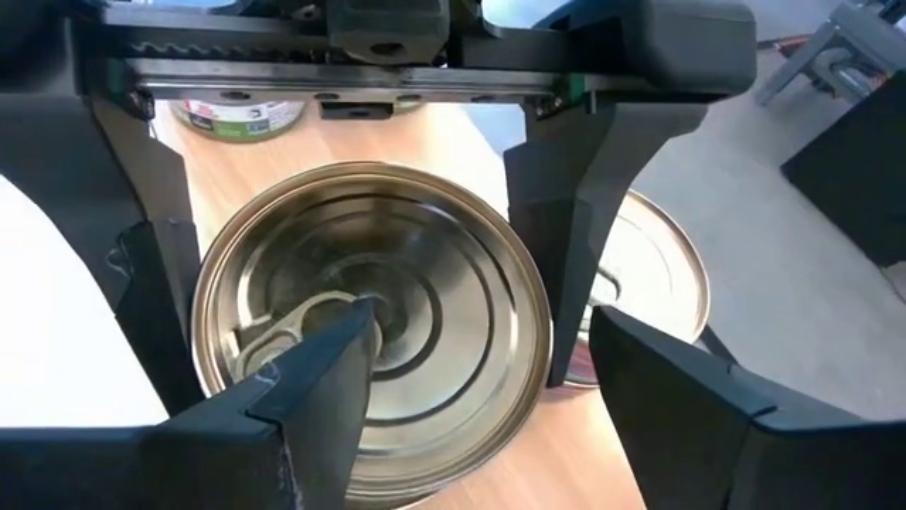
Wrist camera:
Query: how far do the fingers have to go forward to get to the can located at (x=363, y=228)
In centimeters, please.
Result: Approx. 1.5cm
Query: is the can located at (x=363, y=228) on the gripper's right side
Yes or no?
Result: No
